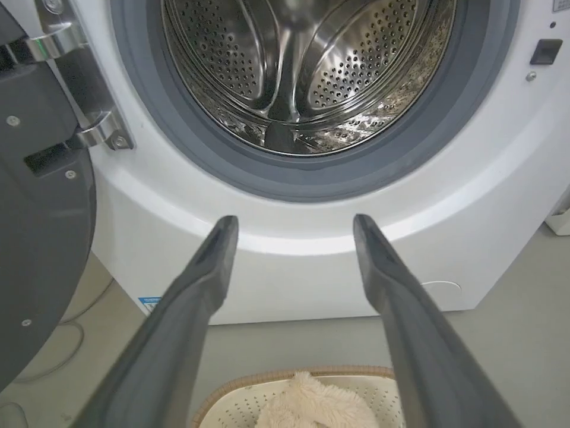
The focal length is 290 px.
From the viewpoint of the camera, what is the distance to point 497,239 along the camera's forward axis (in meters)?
0.389

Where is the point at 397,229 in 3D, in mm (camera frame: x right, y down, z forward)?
(151, 21, 387)

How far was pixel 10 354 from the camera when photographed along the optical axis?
286 mm

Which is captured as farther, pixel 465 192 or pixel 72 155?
pixel 465 192

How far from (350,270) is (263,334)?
24.0 centimetres

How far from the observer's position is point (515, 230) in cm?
37.7

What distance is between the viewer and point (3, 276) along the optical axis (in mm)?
253

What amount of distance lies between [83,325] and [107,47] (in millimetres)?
589

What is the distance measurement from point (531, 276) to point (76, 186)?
0.824 metres

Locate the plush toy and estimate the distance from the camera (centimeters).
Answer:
(313, 404), 33.6 centimeters

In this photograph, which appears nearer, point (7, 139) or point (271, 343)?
point (7, 139)

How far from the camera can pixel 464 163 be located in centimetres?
32.5

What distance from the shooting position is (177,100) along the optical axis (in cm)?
30.2

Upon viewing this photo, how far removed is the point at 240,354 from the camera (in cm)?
54.4

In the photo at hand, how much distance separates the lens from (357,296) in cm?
49.2

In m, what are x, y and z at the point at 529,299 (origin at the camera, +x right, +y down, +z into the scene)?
(0.508, 0.179, 0.572)

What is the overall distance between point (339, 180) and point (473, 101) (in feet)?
0.525

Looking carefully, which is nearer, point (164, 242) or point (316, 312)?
point (164, 242)
